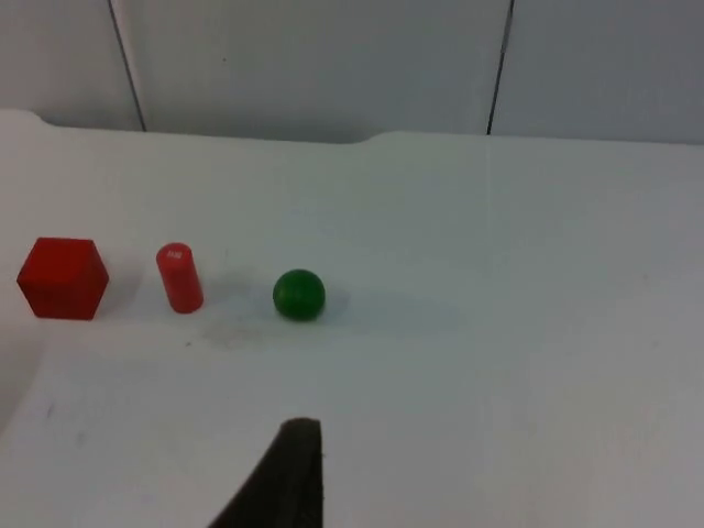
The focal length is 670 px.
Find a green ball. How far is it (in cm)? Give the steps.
Location: (299, 290)
Edges: (273, 295), (325, 295)
Size in the image = 325 - 273 = 52 px
Actual size ≈ 4.3 cm
Depth = focal length · actual size / size in the image = 670 · 4.3 / 52 = 55.4 cm
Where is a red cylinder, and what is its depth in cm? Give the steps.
Location: (174, 257)
Edges: (164, 283), (196, 273)
Size in the image = √((196 - 164)² + (283 - 273)²) = 34 px
Actual size ≈ 2.7 cm
Depth = focal length · actual size / size in the image = 670 · 2.7 / 34 = 53.2 cm
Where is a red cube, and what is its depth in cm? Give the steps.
Location: (62, 279)
Edges: (60, 318), (64, 239)
Size in the image = √((64 - 60)² + (318 - 239)²) = 79 px
Actual size ≈ 6.7 cm
Depth = focal length · actual size / size in the image = 670 · 6.7 / 79 = 56.8 cm
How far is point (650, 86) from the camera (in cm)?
69.2
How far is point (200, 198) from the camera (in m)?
0.680
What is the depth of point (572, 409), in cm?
51.6
